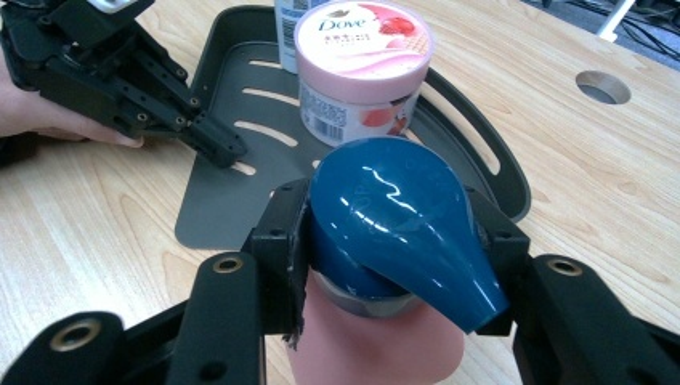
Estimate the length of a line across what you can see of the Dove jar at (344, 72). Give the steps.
True size ≈ 8.5 cm
Endpoints: (299, 76), (427, 66)
Apparent size = √((427 − 299)² + (76 − 66)²) = 128 px
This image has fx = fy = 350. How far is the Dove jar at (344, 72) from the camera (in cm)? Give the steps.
Distance = focal length × true size ÷ apparent size = 350 × 8.5 ÷ 128 = 23.2 cm
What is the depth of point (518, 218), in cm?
19.9
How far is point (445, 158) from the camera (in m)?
0.271
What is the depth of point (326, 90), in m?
0.227
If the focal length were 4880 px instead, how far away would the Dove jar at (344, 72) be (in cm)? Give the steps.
Distance = focal length × true size ÷ apparent size = 4880 × 8.5 ÷ 128 = 324.1 cm
